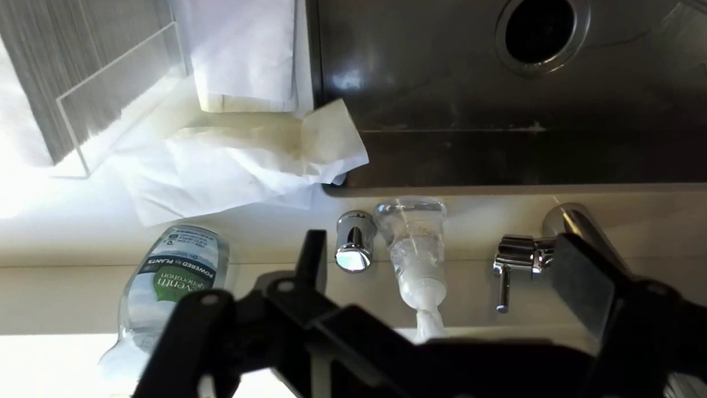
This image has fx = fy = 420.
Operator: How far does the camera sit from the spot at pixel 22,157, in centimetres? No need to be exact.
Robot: 24
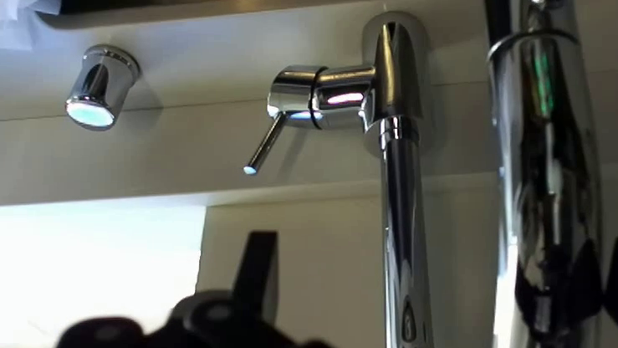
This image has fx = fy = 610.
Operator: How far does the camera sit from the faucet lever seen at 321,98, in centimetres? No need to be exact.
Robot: 46
